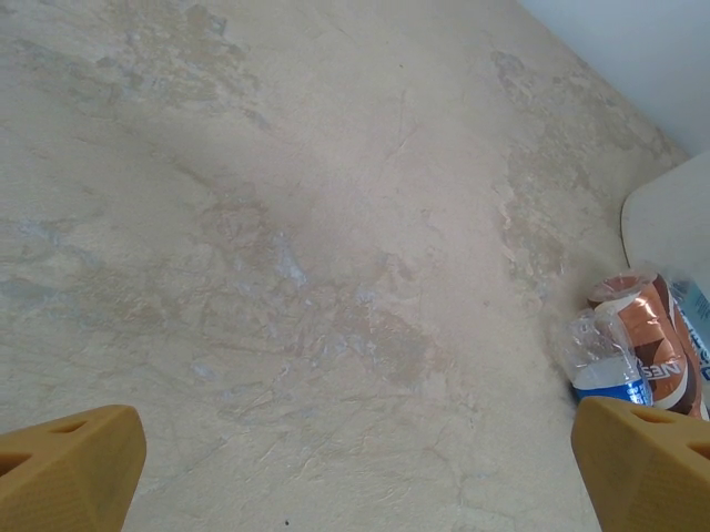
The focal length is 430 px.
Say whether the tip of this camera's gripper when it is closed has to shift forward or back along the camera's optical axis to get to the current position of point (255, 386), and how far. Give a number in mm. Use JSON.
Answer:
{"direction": "forward", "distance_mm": 128}

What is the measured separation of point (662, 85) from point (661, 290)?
1.404 feet

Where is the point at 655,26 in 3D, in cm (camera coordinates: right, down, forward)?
(38.7, -30.2, 54.4)

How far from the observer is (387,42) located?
0.379 meters

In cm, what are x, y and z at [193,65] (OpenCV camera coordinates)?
(-9.9, -12.5, 27.1)

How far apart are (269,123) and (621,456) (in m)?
0.264

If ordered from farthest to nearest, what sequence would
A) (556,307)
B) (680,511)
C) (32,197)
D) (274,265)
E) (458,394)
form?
(556,307) > (458,394) > (274,265) > (32,197) > (680,511)

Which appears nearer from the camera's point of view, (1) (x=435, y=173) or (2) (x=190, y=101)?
(2) (x=190, y=101)

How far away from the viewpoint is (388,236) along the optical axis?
0.301 meters

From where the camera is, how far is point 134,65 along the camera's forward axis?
25.1 centimetres

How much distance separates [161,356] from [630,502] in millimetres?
191

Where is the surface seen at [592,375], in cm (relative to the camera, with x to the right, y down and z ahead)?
(17.6, 8.1, 31.1)

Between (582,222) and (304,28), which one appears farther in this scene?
(582,222)

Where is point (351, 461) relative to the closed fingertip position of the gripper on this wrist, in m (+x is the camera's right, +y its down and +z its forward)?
(-0.001, 0.073, 0.138)

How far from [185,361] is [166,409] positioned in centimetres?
2.3

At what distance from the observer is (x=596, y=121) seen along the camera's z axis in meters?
0.535

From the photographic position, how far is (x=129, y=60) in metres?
0.251

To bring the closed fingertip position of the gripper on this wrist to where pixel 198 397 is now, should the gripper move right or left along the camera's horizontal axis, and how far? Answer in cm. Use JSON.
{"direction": "left", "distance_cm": 7.4}

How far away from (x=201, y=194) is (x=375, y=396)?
15.3 cm

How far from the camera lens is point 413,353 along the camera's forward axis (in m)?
0.277

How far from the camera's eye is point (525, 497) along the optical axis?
28.0 cm

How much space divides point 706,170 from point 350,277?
1.255ft

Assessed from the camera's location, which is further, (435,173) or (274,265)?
(435,173)

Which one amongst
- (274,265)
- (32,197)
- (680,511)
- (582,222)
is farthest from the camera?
(582,222)

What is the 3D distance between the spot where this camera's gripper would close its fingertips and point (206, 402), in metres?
0.138

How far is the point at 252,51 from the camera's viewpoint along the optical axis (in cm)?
29.9

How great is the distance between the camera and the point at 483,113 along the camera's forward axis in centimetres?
41.3
